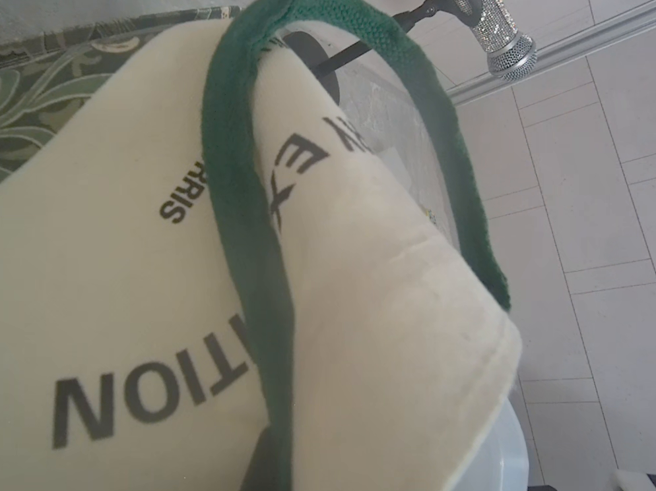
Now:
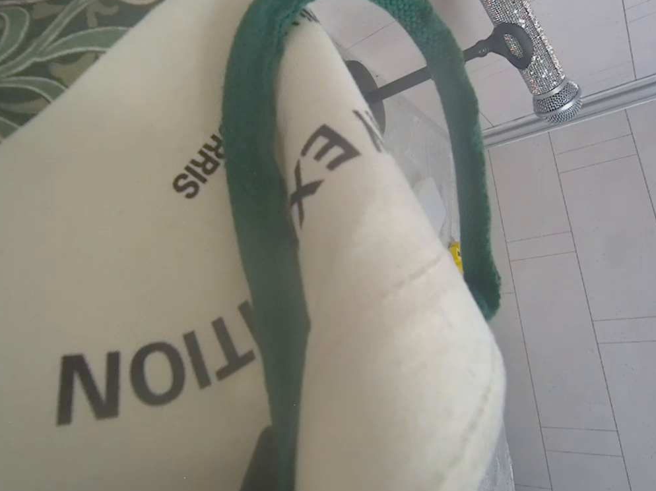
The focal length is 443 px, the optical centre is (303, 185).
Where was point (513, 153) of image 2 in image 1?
[476, 112]
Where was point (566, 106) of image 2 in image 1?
[521, 62]
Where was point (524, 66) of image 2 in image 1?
[475, 23]
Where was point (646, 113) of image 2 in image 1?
[606, 59]
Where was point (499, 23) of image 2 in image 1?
out of view
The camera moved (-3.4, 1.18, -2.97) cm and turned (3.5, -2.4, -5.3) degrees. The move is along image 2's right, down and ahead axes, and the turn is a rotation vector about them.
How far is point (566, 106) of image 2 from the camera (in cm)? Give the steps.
Match in image 1: (521, 62)
Lens distortion: small, but non-square pixels can throw off triangulation
Estimated depth ≈ 49.6 cm
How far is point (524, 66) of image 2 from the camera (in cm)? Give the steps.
Match in image 1: (475, 23)
Lens distortion: small, but non-square pixels can throw off triangulation
Estimated depth ≈ 48.7 cm
